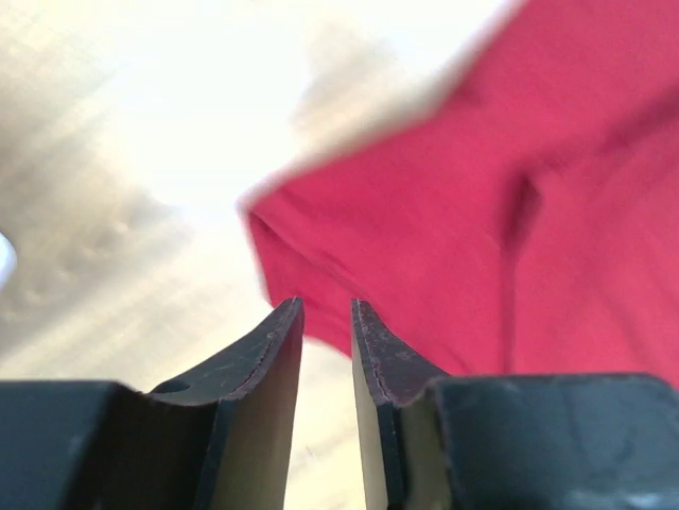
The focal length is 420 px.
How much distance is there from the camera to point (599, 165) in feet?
0.778

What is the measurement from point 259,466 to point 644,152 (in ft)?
0.868

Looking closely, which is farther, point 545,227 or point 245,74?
point 545,227

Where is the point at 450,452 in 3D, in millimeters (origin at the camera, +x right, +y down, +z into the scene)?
(9, 16, 35)

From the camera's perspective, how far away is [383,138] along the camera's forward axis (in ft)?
0.742

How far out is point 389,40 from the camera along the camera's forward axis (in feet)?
0.678

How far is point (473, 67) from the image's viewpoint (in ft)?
0.701

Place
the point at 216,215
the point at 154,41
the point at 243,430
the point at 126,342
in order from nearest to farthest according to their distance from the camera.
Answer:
the point at 243,430
the point at 154,41
the point at 216,215
the point at 126,342

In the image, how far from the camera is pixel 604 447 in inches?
1.21

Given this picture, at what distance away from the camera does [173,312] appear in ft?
0.863

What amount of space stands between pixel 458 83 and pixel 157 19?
0.501 feet

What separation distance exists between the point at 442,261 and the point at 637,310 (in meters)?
0.146

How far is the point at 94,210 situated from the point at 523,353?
28.9 centimetres

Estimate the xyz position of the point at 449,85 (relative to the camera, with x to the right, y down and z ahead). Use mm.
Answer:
(56, -92, 217)

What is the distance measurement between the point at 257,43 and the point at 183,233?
0.365 ft

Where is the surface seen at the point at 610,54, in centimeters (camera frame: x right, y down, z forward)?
(13.9, -10.7, 21.3)

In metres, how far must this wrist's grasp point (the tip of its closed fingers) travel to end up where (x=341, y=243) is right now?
0.102

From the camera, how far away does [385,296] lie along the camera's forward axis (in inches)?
10.36

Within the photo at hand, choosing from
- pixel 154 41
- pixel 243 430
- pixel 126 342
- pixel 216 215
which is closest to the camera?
pixel 243 430

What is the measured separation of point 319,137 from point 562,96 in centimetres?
13.2

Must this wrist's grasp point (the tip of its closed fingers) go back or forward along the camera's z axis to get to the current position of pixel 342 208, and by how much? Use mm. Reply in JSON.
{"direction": "forward", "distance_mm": 90}

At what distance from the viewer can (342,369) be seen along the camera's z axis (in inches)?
11.36

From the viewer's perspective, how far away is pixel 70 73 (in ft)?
0.670

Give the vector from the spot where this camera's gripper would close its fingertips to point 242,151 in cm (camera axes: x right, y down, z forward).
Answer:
(-4.8, -7.6, 7.5)

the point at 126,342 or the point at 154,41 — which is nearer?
the point at 154,41

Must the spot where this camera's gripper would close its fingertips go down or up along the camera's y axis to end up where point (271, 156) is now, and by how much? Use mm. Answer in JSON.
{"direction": "up", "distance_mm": 73}
